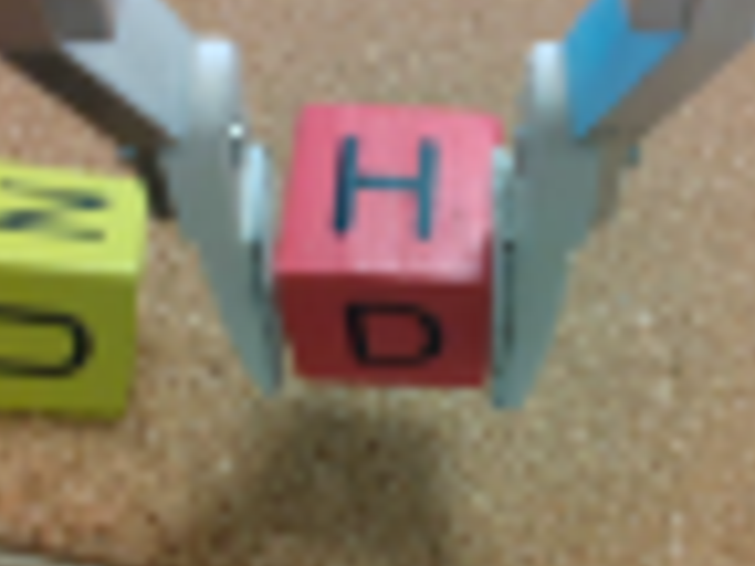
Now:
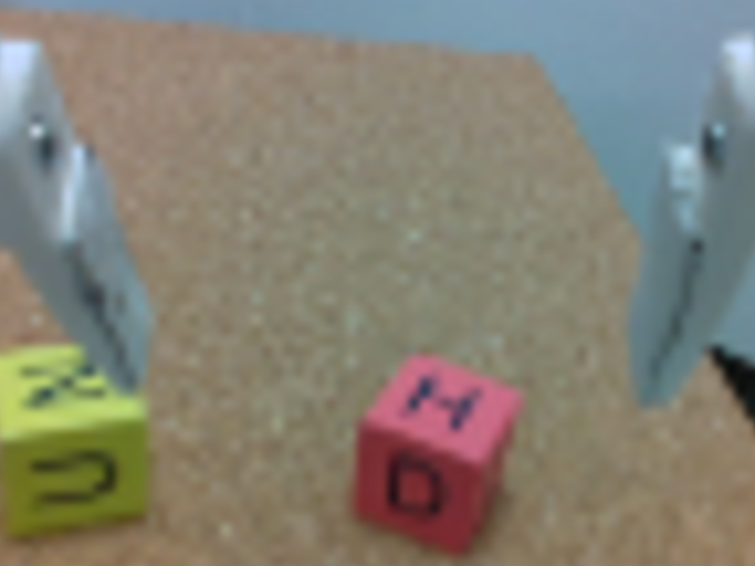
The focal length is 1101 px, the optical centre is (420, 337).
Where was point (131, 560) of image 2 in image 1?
[80, 476]
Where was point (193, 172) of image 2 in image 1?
[319, 59]
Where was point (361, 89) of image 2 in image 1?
[543, 18]
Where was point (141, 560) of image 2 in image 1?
[94, 479]
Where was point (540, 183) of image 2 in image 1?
[739, 153]
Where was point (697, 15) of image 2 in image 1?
out of view
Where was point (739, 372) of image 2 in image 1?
out of view
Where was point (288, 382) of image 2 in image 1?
hidden
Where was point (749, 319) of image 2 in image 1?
out of view
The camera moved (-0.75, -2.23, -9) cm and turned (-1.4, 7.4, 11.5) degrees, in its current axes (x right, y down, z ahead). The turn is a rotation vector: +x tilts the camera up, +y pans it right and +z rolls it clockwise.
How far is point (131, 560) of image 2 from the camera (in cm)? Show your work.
Same point in image 1: (80, 476)
Lens distortion: small
With the camera's turn undone = (80, 476) rotated by (1.4, -7.4, -11.5) degrees = (-46, 537)
Disparity in x = -46 - 131 = -177 px
Pixels from centre = -46 - 420 = -466 px
Depth = (focal length × move right - pixels from centre × move ahead) / disparity = (1101 × (-0.75) - (-466) × (-9)) / (-177) = (-825.75 - 4194) / (-177) = -5019.75 / (-177) = 28.4 cm
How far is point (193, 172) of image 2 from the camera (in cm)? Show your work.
Same point in image 1: (319, 59)
Lens distortion: small
With the camera's turn undone = (319, 59) rotated by (1.4, -7.4, -11.5) degrees = (115, 64)
Disparity in y = 64 - 172 = -108 px
Pixels from centre = 64 - 337 = -273 px
Depth = (focal length × move down - pixels from centre × move ahead) / disparity = (1101 × (-2.23) - (-273) × (-9)) / (-108) = (-2455.23 - 2457) / (-108) = -4912.23 / (-108) = 45.5 cm
